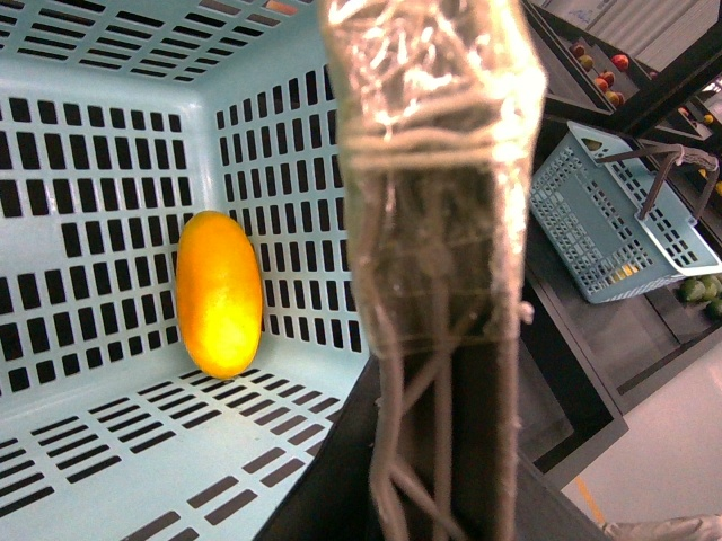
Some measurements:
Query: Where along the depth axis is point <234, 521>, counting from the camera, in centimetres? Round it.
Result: 19
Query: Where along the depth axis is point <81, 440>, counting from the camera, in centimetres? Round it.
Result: 24
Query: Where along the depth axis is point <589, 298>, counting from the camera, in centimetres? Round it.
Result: 104
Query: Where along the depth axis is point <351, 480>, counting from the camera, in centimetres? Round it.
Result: 6
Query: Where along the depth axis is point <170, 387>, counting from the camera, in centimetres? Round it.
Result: 29
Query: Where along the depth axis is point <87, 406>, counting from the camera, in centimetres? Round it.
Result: 27
